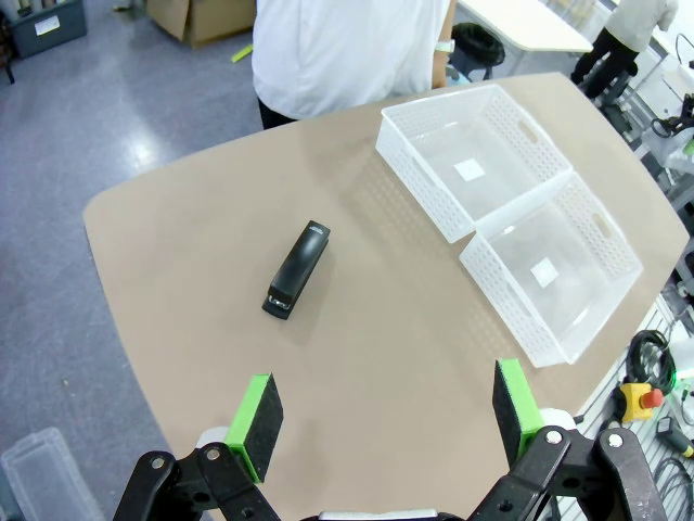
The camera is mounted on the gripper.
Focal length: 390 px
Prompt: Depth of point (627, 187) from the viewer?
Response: Roughly 30.0in

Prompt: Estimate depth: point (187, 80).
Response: Roughly 70.4in

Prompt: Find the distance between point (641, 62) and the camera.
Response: Roughly 104.5in

